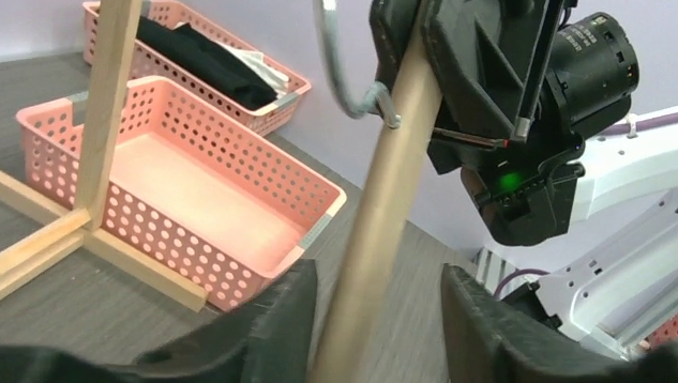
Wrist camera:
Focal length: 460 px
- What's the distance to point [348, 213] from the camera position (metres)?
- 0.728 m, roughly.
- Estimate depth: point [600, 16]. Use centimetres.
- That's 27.4 cm.
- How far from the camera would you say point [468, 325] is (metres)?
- Roughly 0.091 m from the viewpoint.
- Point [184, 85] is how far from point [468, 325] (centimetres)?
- I get 65.8 cm.
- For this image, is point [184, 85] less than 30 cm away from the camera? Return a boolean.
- False
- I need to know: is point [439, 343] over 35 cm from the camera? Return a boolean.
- True
